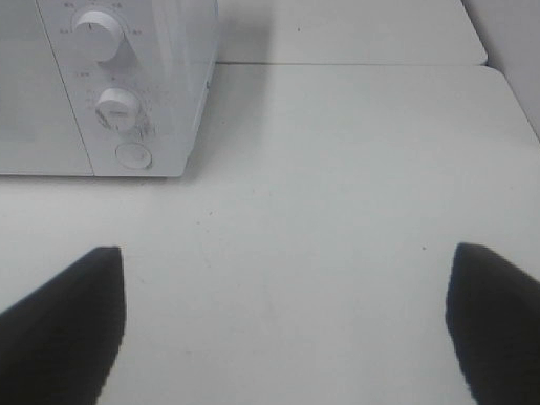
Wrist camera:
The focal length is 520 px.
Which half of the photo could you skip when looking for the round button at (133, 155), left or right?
Right.

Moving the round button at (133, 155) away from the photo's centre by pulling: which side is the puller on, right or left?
Left.

